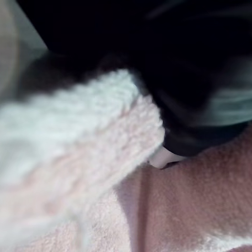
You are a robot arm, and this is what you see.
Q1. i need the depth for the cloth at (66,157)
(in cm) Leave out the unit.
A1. 8.3

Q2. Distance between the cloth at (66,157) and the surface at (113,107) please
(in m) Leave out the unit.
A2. 0.036

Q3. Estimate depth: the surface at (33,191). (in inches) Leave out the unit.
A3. 3.1

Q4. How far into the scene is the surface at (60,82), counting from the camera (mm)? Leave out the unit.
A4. 123

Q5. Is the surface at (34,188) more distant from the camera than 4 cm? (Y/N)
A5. Y

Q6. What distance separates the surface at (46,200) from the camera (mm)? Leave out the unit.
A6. 81

